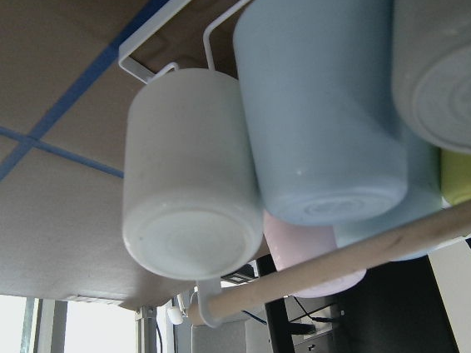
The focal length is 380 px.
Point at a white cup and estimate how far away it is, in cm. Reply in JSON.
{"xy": [192, 190], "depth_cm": 14.1}
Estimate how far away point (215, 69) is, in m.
0.285
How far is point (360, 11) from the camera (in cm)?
13.7
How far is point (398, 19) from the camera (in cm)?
12.6
